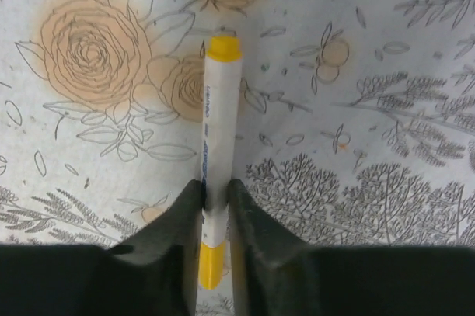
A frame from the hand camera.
Relative to the camera, the marker sits at a depth of 110 millimeters.
The estimated width of the marker is 12 millimeters.
